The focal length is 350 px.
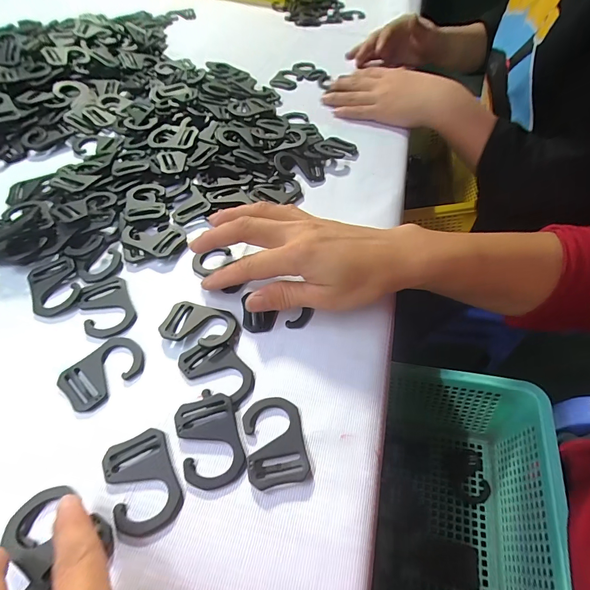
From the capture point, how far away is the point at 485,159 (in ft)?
1.295

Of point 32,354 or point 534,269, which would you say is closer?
point 32,354

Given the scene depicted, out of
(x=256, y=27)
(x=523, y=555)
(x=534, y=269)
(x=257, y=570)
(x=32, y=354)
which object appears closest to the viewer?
(x=257, y=570)

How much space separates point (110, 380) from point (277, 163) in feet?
0.791

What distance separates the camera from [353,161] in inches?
14.82

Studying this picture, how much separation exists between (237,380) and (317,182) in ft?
0.710

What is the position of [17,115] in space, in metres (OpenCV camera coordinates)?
(-0.291, -0.188, 0.368)

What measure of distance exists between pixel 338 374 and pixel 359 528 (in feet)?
0.282

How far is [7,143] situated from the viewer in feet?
1.187

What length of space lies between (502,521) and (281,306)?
1.033 ft

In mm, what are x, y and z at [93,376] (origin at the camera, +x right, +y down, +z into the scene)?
(-129, 52, 225)

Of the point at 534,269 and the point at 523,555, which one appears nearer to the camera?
the point at 534,269

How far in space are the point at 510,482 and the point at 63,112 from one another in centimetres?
60.0

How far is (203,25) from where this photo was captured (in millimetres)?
838

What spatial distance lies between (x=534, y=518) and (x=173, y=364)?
1.055 feet

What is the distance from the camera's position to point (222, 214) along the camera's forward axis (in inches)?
10.81

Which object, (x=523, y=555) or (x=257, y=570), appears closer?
(x=257, y=570)

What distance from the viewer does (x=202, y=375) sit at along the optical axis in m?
0.230

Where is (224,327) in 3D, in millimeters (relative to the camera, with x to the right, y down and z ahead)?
(-50, 23, 253)

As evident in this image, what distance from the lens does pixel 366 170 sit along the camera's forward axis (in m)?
0.369

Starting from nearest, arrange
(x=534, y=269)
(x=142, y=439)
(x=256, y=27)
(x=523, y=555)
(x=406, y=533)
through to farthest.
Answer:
(x=142, y=439), (x=534, y=269), (x=523, y=555), (x=406, y=533), (x=256, y=27)

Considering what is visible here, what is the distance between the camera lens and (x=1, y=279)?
0.891 feet

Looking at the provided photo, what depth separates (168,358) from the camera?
23.7 centimetres
